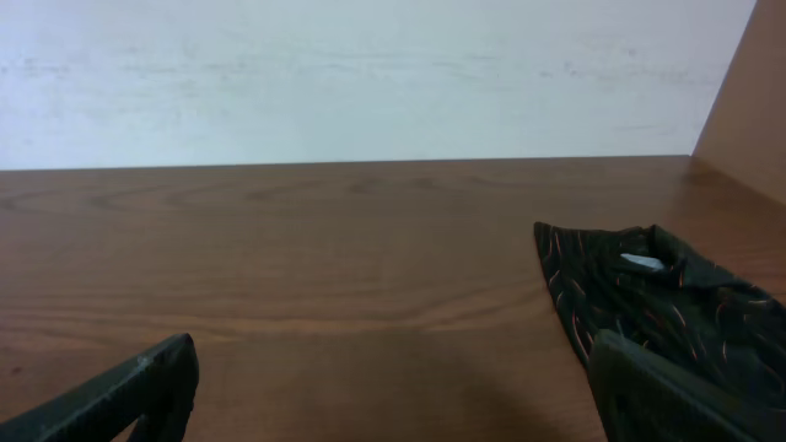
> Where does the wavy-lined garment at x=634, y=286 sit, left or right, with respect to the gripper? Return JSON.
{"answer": "right"}
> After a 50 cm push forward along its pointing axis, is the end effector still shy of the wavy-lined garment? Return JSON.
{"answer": false}
